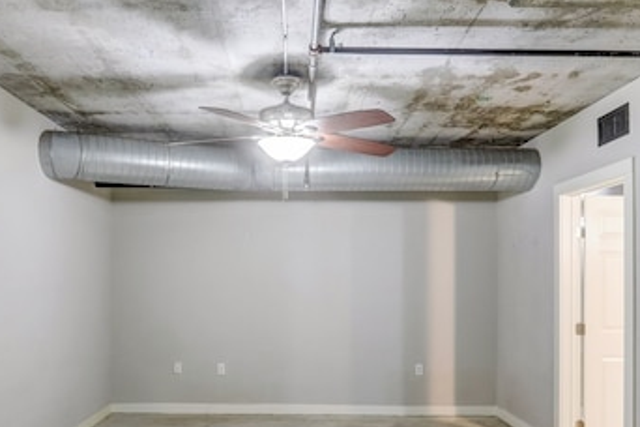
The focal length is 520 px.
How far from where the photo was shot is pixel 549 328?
4037 mm

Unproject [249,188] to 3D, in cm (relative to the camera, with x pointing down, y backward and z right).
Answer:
(-19, -447, -60)

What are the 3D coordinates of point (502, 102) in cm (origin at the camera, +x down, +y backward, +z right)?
(-72, -364, 121)

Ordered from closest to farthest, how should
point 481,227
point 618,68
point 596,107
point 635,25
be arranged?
1. point 635,25
2. point 618,68
3. point 596,107
4. point 481,227

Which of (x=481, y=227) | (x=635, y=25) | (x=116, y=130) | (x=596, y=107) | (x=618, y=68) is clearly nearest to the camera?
(x=635, y=25)

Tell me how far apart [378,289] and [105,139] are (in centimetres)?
281

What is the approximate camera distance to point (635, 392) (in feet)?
9.85

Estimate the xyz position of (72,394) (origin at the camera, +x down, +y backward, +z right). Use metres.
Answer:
(1.49, -4.08, -2.04)

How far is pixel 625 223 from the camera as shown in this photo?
10.5 ft

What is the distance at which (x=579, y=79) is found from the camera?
322 centimetres

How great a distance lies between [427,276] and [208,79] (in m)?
2.97

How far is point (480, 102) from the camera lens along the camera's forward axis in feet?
12.0

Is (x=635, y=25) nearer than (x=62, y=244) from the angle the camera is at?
Yes

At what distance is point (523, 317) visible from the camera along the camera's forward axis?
14.9 feet

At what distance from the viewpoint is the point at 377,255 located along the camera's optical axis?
516cm

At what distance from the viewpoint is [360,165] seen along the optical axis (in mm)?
4359

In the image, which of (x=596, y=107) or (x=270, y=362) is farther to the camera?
(x=270, y=362)

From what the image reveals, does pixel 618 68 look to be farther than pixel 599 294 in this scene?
No

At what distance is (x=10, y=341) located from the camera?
3208 millimetres

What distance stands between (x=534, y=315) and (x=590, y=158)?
4.55ft

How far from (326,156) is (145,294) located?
229cm

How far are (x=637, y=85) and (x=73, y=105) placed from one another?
3.56 metres

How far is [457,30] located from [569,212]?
2.00 metres
